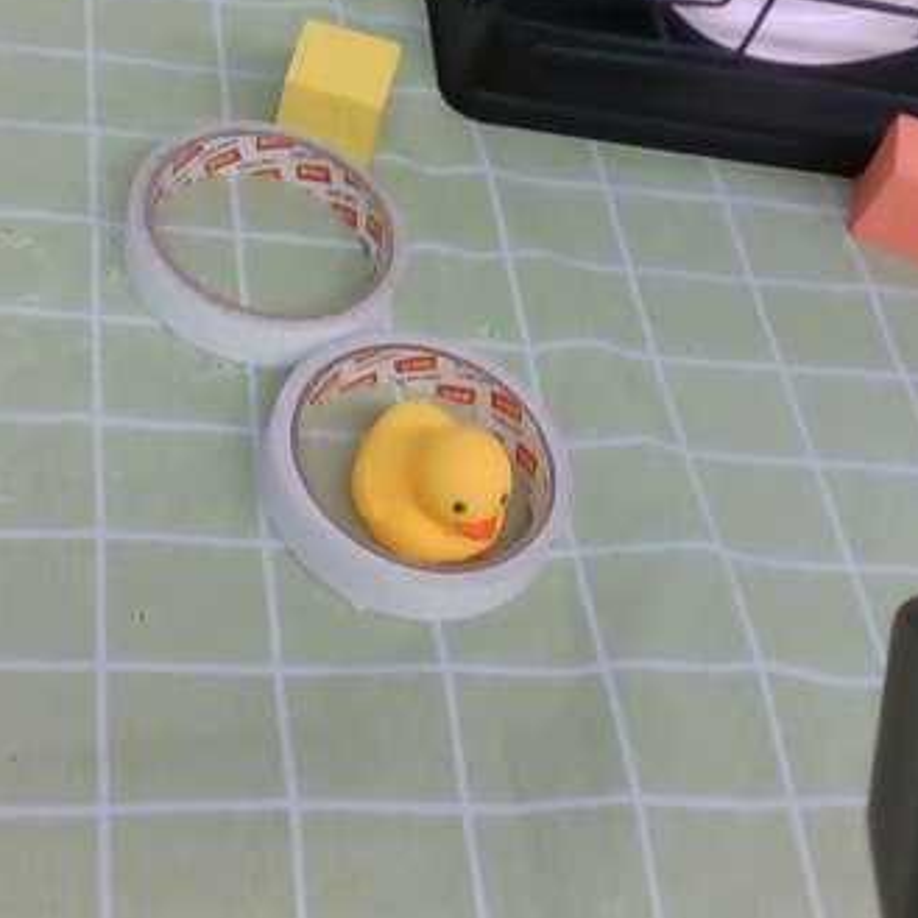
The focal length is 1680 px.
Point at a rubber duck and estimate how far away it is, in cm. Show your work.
Location: (433, 478)
Edges: (357, 451), (500, 522)
Apparent size = sqrt((500 - 357)^2 + (522 - 451)^2) = 160 px
True size: about 4.9 cm
Depth = focal length * true size / apparent size = 1680 * 4.9 / 160 = 51.5 cm
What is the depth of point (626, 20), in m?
0.67
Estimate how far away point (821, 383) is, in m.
0.59
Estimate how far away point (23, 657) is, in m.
0.45
